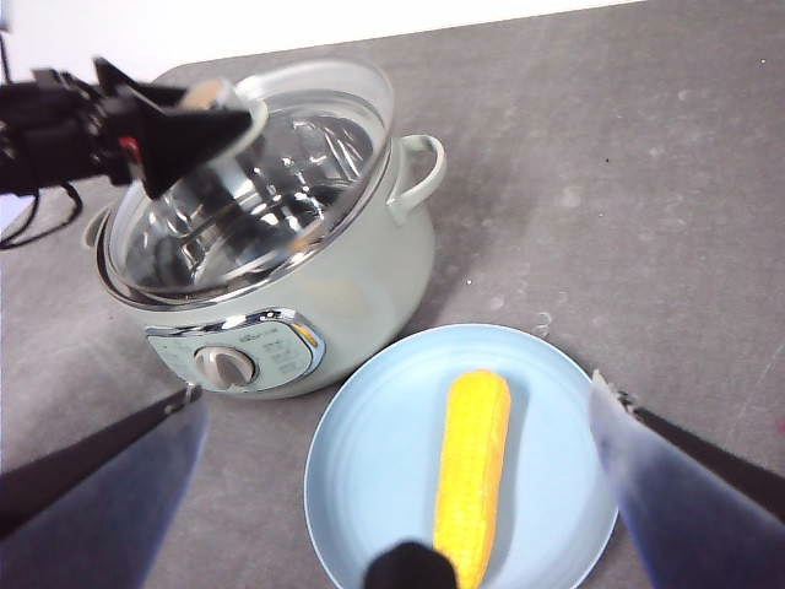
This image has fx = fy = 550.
Is the light-blue plate at column 372, row 469 leftwards compared to the claw?
Yes
how should u move the fingers to reach the corn at column 478, row 404 (side, height, depth)
In cm, please. No need to be exact. Don't use digits.
Right by five centimetres; down by twelve centimetres; forward by eighteen centimetres
Looking at the gripper, is the lid at column 254, row 209 off to its left or its right?
Left
In the wrist-mounted camera's frame, is an up or a down shift needed to point at the light-blue plate at column 372, row 469?
Down
